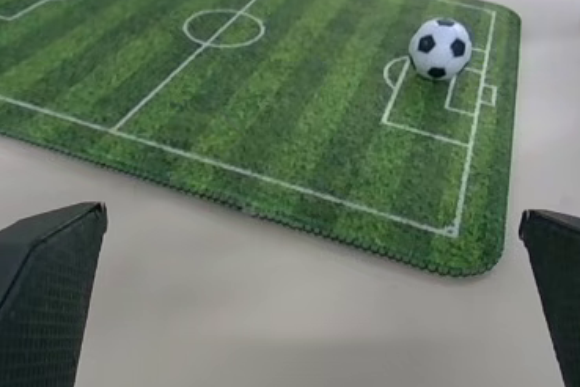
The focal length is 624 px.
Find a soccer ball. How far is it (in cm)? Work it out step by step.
Pixel: (444, 49)
Endpoints: (409, 43), (470, 55)
Apparent size = √((470 - 409)² + (55 - 43)²) = 62 px
Real size ≈ 2.4 cm
Distance from the camera = focal length · real size / apparent size = 624 · 2.4 / 62 = 24.2 cm
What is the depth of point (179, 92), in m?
0.211
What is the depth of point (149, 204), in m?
0.167
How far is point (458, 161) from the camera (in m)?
0.194
